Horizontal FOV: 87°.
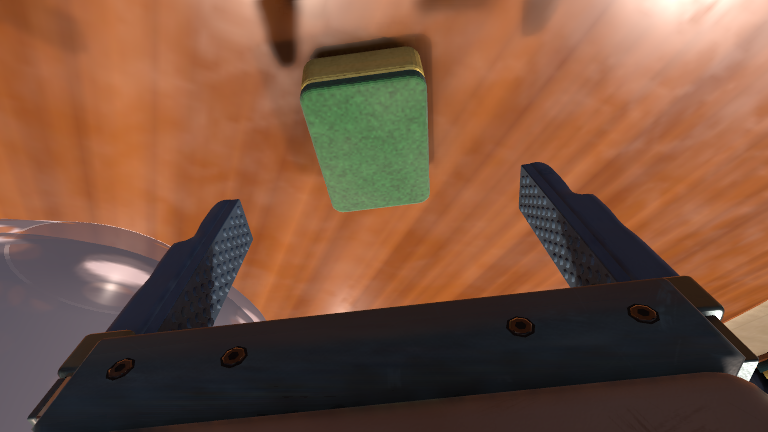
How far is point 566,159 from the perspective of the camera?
11.46 inches

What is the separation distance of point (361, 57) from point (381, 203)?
0.304 ft

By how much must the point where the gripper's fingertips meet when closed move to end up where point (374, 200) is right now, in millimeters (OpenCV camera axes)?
(-5, -5, 99)

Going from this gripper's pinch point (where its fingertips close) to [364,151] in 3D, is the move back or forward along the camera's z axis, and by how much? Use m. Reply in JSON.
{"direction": "forward", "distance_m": 0.067}

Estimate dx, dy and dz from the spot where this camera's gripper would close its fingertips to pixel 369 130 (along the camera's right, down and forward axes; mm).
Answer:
(-7, -41, 56)

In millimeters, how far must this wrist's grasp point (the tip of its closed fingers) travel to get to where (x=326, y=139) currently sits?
76

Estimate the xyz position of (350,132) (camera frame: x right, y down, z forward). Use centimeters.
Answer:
(-1.8, -4.6, 22.0)

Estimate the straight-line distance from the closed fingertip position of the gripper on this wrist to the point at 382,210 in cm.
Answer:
15.7

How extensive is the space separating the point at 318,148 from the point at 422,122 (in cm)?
6.0

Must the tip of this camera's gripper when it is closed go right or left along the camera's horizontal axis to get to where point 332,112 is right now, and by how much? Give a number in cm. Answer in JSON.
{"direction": "left", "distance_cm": 2.6}

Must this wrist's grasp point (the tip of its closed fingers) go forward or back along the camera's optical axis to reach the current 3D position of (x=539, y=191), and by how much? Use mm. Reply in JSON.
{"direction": "back", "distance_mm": 24}

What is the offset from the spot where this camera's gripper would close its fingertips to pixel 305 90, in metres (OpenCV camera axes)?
(-0.038, -0.057, 0.036)

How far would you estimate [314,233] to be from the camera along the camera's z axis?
0.337 meters

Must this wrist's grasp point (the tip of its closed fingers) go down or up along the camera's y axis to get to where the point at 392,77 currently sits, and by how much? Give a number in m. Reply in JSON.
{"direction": "up", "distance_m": 0.063}

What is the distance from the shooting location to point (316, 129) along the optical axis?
217mm

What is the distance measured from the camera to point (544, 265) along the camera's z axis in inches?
15.78

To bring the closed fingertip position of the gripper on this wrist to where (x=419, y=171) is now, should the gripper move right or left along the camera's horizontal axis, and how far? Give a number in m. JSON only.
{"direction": "right", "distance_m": 0.023}

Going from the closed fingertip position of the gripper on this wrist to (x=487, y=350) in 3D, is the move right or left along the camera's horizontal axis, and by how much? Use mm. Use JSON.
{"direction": "right", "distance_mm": 18}

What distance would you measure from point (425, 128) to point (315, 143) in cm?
6.1

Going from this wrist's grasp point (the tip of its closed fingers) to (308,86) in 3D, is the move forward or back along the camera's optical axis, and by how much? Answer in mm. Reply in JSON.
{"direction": "forward", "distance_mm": 37}
